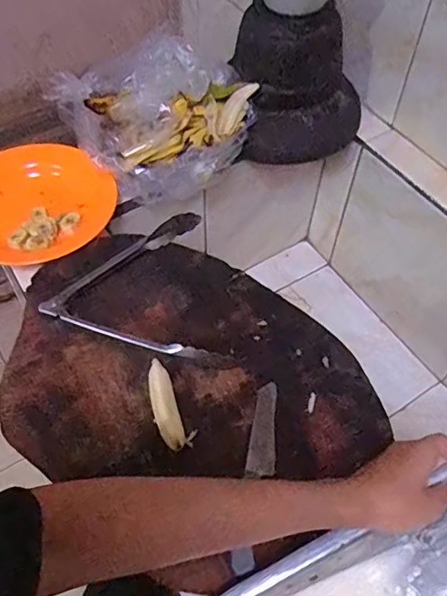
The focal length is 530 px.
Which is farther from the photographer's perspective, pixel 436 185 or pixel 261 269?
pixel 261 269

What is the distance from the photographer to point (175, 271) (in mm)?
622

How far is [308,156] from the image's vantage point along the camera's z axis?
816 mm

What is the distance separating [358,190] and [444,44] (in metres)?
0.229

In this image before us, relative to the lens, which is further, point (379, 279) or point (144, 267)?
point (379, 279)

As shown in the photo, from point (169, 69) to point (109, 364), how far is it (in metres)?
0.432

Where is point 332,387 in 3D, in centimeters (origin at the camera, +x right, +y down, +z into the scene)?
(11.2, 9.1, 54.5)

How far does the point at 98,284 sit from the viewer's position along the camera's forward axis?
60.0 centimetres

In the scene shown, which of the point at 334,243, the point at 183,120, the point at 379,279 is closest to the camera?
the point at 183,120

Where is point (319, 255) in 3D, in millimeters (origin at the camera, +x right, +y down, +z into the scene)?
(186, -81, 1043)

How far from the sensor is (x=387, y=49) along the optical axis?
77.0 centimetres

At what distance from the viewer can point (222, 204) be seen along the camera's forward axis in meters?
0.812

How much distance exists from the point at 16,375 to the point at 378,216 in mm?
582

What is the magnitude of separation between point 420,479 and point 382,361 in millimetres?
518

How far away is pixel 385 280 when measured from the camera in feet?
2.865

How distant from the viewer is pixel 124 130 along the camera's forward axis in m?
0.726

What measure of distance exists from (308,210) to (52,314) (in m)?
0.563

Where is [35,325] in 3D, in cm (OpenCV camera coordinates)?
(-20.1, 2.9, 56.6)

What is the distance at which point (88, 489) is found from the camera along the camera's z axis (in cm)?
32.6

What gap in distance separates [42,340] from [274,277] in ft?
1.752

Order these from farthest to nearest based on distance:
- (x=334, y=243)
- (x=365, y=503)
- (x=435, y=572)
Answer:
(x=334, y=243) > (x=435, y=572) > (x=365, y=503)

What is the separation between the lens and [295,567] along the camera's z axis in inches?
16.51
